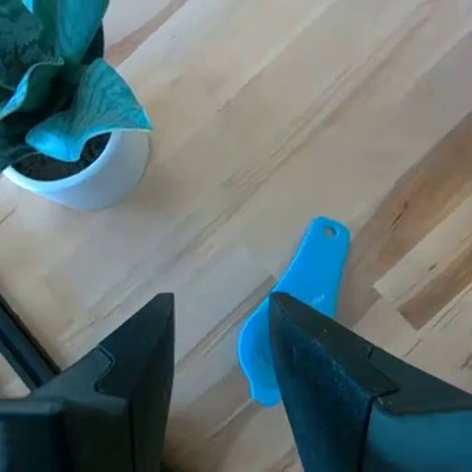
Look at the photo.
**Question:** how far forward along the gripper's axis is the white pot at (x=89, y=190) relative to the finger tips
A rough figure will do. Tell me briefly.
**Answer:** 192 mm.

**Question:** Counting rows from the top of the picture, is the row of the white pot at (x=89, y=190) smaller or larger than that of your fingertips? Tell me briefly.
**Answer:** The row number is smaller for the white pot at (x=89, y=190).

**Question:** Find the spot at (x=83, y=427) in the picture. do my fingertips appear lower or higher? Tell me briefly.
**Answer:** The fingertips are higher in the picture.

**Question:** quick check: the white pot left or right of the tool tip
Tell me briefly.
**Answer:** Going by the photo, left.

